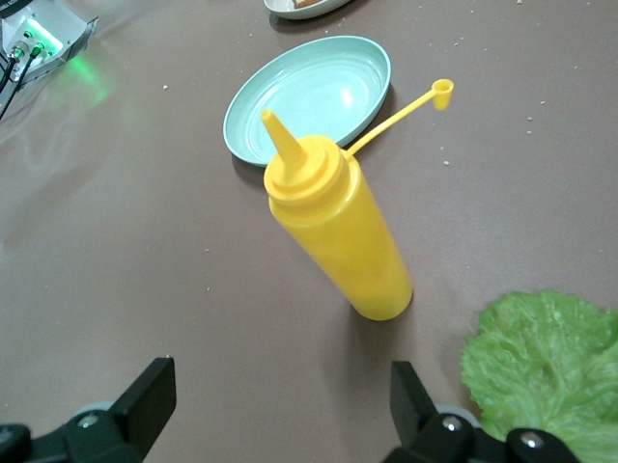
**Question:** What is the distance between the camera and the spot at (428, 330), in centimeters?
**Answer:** About 25.6cm.

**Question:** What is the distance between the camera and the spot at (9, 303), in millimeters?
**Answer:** Maybe 463mm.

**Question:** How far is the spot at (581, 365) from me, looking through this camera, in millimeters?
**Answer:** Roughly 205mm.

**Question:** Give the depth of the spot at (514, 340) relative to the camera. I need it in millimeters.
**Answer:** About 224mm from the camera.

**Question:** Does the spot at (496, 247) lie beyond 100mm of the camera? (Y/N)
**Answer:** Y

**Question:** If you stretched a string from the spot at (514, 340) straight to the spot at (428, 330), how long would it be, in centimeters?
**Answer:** Looks like 5.3cm.

